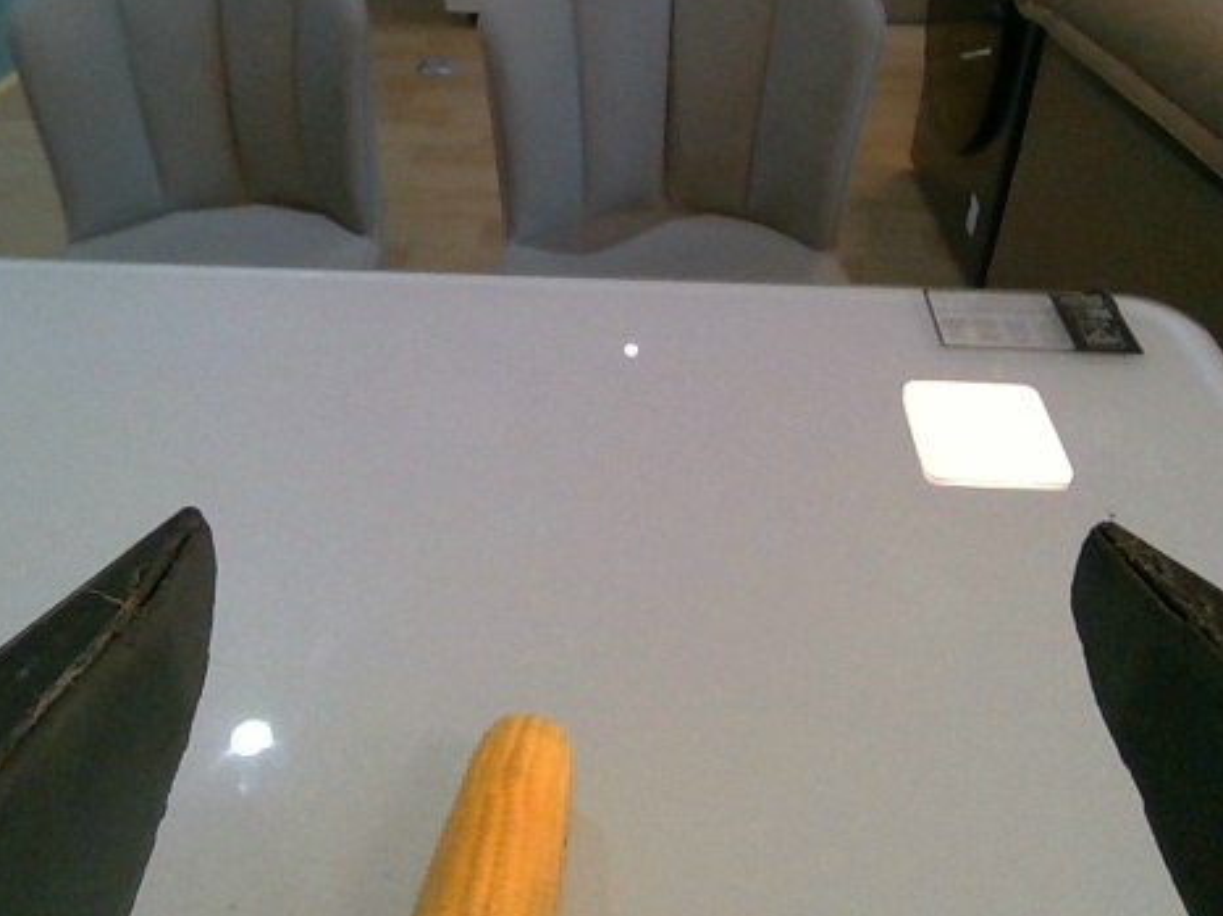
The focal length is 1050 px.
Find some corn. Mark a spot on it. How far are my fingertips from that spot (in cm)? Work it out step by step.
Where the fingertips would meet: pixel (639, 554), depth ≈ 10.0 cm
Corn: pixel (494, 828), depth ≈ 37.5 cm
Forward = object depth − fingertip depth = 37.5 − 10.0 = 27.5 cm
Right of the fingertips ≈ -3.0 cm
Down from the fingertips ≈ 16.1 cm
Straight-line distance = √(forward² + right² + down²) = √(27.5² + (-3.0)² + 16.1²) = 32.0 cm
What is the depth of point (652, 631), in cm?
52.5
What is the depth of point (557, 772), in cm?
40.5
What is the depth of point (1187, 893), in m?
0.085
